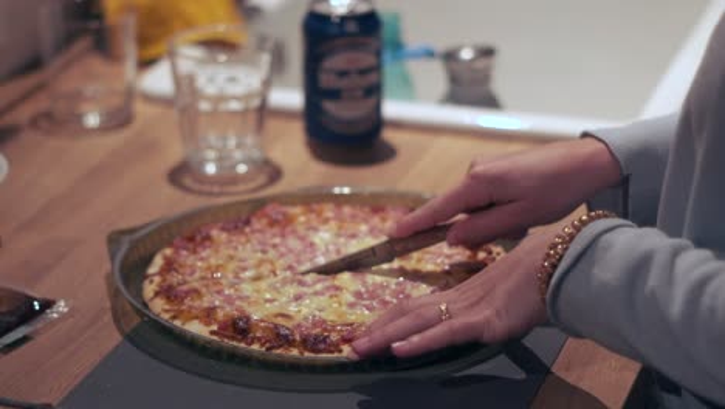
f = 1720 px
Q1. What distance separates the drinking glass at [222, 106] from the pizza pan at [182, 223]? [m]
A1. 0.19

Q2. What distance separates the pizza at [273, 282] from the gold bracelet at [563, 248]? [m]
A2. 0.23

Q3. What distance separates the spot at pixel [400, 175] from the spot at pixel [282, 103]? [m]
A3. 0.18

